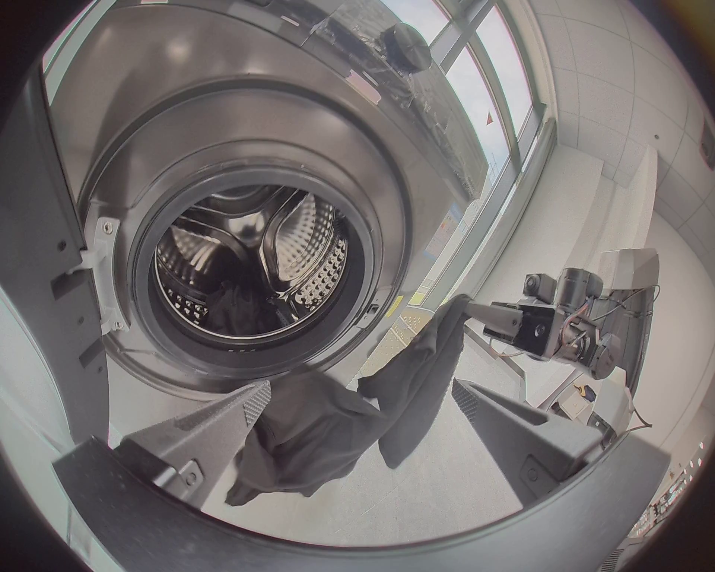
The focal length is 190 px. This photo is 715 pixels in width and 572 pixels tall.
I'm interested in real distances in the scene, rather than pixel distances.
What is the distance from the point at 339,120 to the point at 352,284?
24.2 cm

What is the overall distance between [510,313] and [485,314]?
3.0cm

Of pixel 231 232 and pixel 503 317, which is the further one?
pixel 231 232

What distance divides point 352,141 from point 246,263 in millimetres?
413

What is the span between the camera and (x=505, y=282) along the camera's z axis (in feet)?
6.018

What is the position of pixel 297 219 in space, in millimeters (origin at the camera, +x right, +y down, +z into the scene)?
(-159, -176, 491)

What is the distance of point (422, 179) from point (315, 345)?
32.2 cm

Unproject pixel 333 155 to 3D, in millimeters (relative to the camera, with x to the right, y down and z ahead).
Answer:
(-24, -133, 175)

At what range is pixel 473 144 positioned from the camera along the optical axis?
9.90 inches

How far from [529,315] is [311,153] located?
0.914 ft

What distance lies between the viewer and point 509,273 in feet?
5.921

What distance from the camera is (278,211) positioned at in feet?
1.414

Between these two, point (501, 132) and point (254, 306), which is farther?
point (501, 132)

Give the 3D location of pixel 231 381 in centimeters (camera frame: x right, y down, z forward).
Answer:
(-20.9, 15.9, 26.6)

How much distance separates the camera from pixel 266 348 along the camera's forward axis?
34.4 centimetres

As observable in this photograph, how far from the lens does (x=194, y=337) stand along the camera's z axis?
0.807 ft

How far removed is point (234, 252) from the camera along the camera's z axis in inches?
16.84

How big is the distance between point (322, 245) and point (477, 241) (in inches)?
70.78

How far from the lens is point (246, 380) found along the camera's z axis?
285 mm

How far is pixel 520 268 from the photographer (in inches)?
67.97

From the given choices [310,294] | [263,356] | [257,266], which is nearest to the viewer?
[263,356]

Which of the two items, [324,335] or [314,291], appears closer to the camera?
[324,335]

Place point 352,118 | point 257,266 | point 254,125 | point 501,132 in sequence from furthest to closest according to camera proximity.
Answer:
point 501,132
point 257,266
point 352,118
point 254,125
